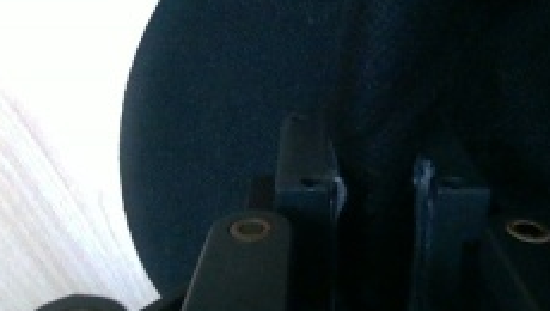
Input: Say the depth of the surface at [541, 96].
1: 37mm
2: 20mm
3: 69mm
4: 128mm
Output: 4
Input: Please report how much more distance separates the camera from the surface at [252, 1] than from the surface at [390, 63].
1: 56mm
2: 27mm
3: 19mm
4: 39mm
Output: 1
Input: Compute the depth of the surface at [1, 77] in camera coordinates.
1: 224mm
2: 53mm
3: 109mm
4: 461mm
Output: 1
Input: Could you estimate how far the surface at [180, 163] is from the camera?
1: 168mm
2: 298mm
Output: 1
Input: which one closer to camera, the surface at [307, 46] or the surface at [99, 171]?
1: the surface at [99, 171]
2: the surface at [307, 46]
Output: 2
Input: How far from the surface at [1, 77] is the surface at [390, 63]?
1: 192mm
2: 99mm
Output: 1
